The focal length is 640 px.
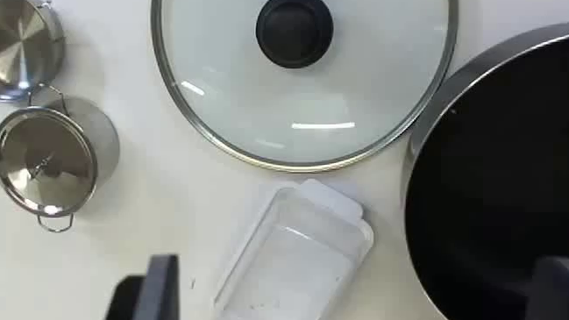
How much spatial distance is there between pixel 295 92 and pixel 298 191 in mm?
89

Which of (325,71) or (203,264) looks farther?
(203,264)

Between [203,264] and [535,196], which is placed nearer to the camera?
[535,196]

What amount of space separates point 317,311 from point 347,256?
0.211 ft

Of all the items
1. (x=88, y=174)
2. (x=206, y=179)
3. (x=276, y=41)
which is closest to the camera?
(x=276, y=41)

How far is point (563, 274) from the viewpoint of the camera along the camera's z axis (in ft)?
0.50

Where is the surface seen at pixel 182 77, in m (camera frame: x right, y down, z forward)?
(-0.091, -0.073, 0.575)

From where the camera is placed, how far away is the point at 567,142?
521 mm

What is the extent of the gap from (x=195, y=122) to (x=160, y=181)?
71mm

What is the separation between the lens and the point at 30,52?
0.57m

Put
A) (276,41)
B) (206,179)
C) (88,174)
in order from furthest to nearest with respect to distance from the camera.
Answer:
(206,179) → (88,174) → (276,41)

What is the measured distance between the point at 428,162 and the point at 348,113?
81 millimetres

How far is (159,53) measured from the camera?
56.9cm

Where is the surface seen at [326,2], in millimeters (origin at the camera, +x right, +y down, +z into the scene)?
(33, -127, 538)

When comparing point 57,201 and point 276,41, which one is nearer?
point 276,41

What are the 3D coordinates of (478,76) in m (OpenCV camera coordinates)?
(0.127, -0.054, 0.443)

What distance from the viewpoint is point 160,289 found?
0.433ft

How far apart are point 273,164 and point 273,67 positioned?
0.09 metres

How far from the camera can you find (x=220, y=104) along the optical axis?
1.892 ft

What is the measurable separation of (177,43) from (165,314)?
46.6cm

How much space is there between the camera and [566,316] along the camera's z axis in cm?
14.8

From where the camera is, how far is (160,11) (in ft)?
1.84

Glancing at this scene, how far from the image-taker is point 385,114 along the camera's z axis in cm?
55.8
